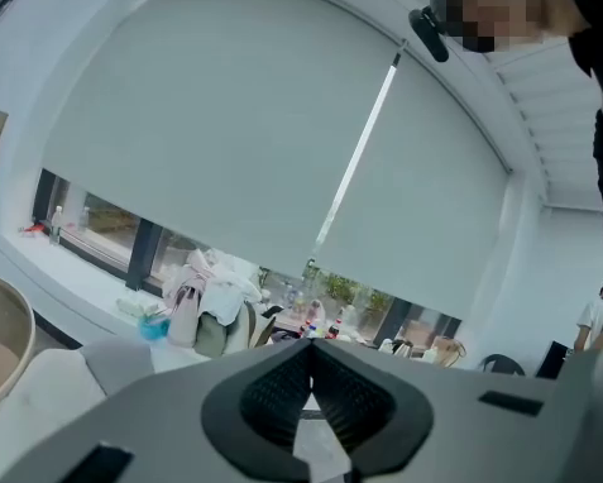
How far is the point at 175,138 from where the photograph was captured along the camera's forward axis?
2.618 ft

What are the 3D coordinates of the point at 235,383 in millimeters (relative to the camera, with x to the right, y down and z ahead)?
(-25, 53, 60)

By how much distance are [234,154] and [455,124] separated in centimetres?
176.9

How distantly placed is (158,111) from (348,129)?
102.7cm

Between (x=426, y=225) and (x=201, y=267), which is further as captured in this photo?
(x=426, y=225)

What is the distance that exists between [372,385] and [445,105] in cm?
200.1

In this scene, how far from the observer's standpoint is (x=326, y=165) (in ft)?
3.236

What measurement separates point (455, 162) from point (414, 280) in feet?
3.423

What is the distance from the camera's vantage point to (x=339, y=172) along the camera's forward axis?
3.304ft

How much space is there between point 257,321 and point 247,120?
0.960 metres

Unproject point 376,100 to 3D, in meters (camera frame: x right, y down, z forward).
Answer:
(0.460, -0.906, 1.010)

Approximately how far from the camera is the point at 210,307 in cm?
69.7

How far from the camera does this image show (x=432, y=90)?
43.69 inches

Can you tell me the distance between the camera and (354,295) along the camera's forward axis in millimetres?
1359

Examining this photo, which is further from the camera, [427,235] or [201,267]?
[427,235]

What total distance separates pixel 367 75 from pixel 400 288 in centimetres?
146.2

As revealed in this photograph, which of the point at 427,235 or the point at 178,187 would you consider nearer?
the point at 178,187

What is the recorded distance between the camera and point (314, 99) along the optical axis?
3.037 feet

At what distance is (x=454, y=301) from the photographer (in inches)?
55.13

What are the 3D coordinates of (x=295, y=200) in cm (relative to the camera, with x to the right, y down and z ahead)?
(-3.3, -21.1, 96.9)

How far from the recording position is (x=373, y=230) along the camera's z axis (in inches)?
43.59
